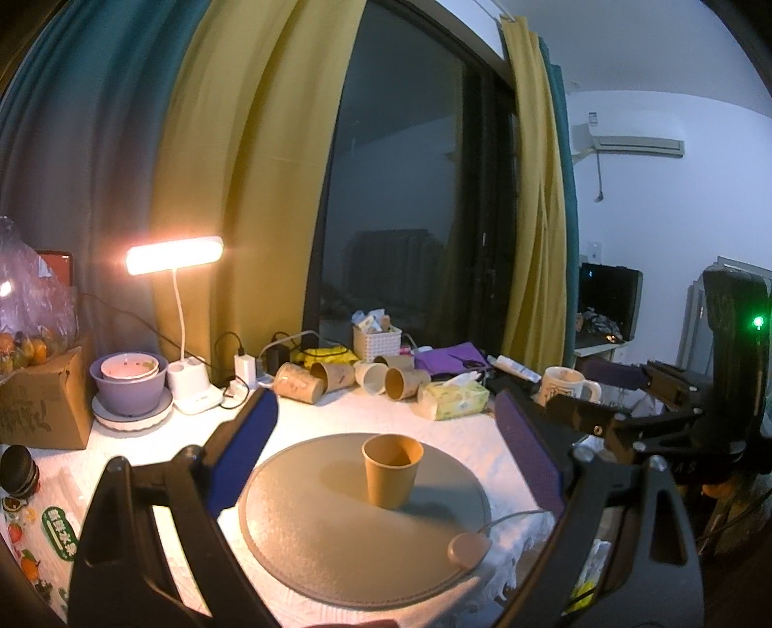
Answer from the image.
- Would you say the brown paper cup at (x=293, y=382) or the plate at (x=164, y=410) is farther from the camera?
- the brown paper cup
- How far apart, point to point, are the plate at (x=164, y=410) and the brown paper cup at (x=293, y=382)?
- 26.3 cm
